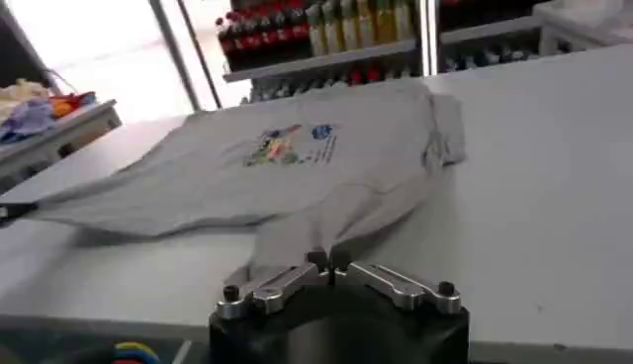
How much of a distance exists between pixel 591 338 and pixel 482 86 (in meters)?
0.476

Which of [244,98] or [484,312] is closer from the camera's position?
[484,312]

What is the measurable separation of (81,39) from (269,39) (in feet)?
5.963

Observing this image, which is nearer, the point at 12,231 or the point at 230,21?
the point at 12,231

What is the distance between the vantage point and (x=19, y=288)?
36.9 cm

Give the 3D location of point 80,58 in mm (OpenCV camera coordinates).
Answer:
(-1810, -976, 2446)

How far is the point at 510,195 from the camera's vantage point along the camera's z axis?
0.321 m

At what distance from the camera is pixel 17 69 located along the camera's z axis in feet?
4.316

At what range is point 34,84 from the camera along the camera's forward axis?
1.255 metres

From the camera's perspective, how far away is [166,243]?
14.89 inches

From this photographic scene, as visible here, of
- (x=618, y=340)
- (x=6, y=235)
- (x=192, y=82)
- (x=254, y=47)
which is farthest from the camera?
(x=192, y=82)

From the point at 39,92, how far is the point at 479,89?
1527mm

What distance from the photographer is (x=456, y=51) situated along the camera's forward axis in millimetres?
1467

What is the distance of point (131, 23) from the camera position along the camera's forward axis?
221.1cm

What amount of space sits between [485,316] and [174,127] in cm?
76.2

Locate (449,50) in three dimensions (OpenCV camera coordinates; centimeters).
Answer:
(58.0, -61.5, 145.9)

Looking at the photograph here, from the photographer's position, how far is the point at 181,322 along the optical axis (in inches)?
10.81

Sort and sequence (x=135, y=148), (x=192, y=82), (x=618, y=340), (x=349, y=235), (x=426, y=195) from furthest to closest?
1. (x=192, y=82)
2. (x=135, y=148)
3. (x=426, y=195)
4. (x=349, y=235)
5. (x=618, y=340)

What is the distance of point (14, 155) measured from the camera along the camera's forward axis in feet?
3.308

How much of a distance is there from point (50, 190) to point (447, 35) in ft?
4.344

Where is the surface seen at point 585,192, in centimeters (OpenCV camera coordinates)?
(24.8, 0.4, 30.3)

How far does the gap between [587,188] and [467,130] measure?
0.568 feet

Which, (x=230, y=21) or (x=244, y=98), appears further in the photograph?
(x=244, y=98)
